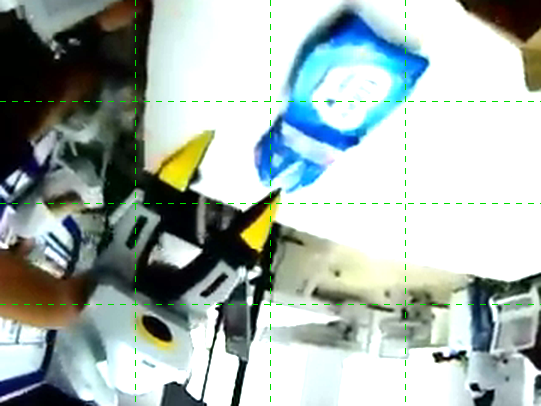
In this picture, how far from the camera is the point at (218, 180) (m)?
0.76
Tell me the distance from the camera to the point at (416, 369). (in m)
4.54
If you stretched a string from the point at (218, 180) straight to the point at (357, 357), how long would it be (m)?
4.50
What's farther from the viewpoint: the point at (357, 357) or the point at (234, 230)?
point at (357, 357)
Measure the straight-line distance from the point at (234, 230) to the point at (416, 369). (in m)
5.33
